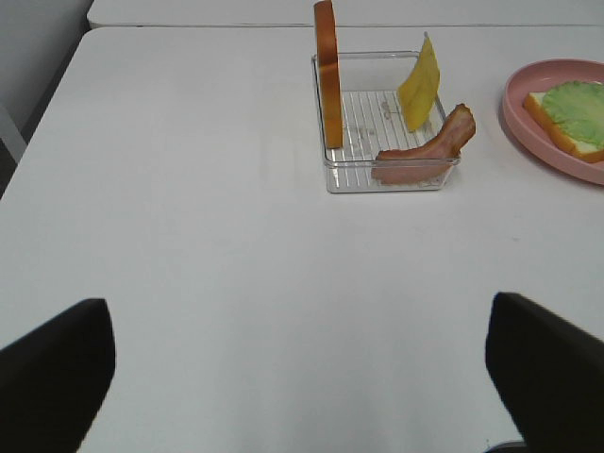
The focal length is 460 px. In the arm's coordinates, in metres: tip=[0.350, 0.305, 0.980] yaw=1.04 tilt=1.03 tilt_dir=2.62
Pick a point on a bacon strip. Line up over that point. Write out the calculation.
Bacon strip: pixel (458, 129)
Where the gripper would land: below the image
Gap right in the image ≈ 0.154 m
Gap up in the image ≈ 0.287 m
Image right, in the arm's axes = (cos(yaw), sin(yaw)) = (cos(1.04), sin(1.04)) = (0.506, 0.862)
Image up, in the arm's axes = (-sin(yaw), cos(yaw)) = (-0.862, 0.506)
Move = gap right × image right + gap up × image up = 0.154 × (0.506, 0.862) + 0.287 × (-0.862, 0.506) = (-0.169, 0.278) m
Goal = tip + move = (0.350, 0.305) + (-0.169, 0.278) = (0.181, 0.583) m
Distance to move = √((-0.169)² + 0.278²) = 0.325 m
Lined up before moving (within 0.02 m)? 0.325 ≥ 0.02, so no
